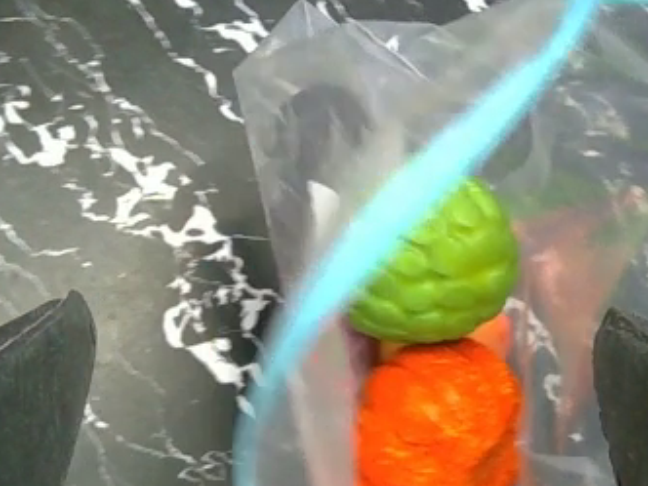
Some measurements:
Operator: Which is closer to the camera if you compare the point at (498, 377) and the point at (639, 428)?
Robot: the point at (639, 428)
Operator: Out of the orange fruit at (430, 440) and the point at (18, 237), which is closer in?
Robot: the orange fruit at (430, 440)
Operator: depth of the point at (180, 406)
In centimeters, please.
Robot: approximately 40.9 cm
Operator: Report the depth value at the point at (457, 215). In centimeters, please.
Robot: approximately 29.1 cm
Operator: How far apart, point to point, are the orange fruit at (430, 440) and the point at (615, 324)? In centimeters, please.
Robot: approximately 17.9 cm
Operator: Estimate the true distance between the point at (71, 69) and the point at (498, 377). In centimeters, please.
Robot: approximately 27.1 cm
